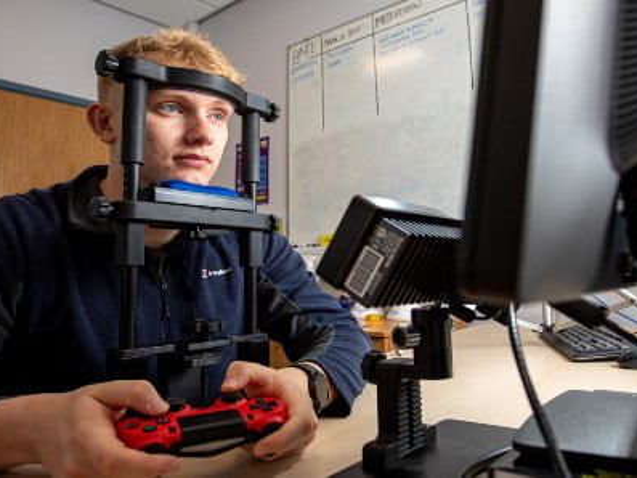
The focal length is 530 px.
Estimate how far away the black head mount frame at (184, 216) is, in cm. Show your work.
Endpoints: (175, 67), (164, 394)
Actual size ≈ 36.3 cm
Size in the image = √((175 − 164)² + (394 − 67)²) = 327 px
Distance = focal length × actual size / size in the image = 530 × 36.3 / 327 = 58.8 cm
